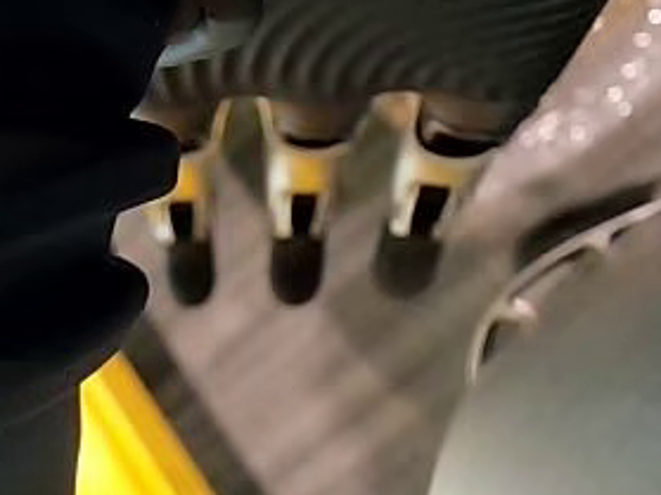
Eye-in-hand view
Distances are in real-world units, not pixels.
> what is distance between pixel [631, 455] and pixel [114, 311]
~8.7 centimetres.
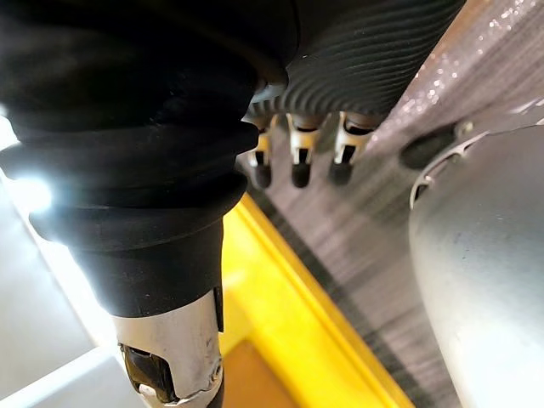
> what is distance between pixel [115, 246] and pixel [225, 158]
~3.4 centimetres.
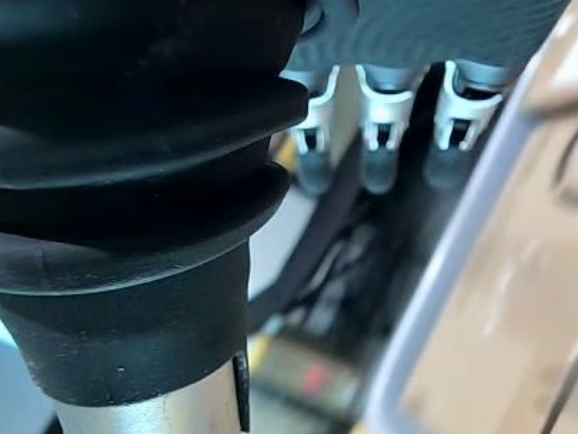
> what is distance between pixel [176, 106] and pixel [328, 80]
~9.0 centimetres.
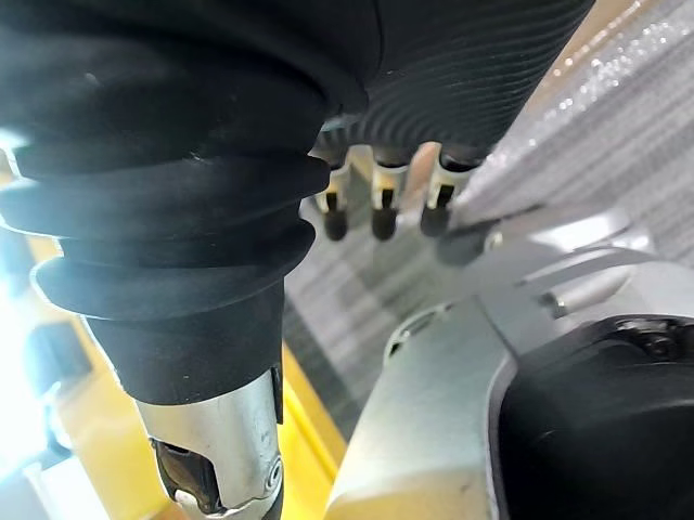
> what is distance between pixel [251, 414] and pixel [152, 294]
~4.1 centimetres.
